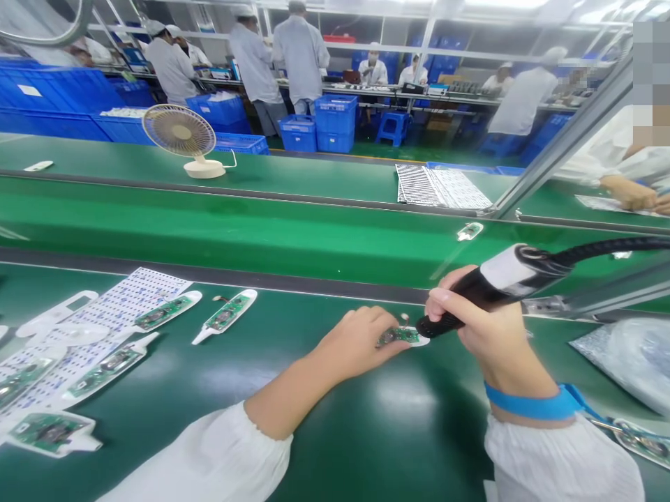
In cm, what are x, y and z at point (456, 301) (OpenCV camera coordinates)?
(10.4, 5.8, 17.7)

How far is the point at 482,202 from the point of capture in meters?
0.610

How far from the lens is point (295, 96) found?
279.8 centimetres

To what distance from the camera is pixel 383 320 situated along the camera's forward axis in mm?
296

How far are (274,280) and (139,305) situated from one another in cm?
21.7

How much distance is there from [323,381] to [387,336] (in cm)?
11.8

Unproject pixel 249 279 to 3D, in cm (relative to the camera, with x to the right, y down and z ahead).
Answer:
(-15.4, 6.9, 41.4)

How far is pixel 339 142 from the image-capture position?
2724mm

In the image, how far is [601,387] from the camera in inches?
11.24

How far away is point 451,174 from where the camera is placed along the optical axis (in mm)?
773

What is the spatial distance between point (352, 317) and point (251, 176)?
2.503 ft

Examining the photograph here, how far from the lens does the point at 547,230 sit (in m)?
1.067

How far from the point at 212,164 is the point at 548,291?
3.150ft

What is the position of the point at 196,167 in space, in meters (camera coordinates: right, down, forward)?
(-0.422, -0.342, 0.702)

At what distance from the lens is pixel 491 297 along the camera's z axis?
0.168 metres

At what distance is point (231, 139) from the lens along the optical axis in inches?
83.75

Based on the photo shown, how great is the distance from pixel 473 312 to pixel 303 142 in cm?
315.8

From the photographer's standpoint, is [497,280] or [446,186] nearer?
[497,280]

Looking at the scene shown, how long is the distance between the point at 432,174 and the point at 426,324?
0.754m
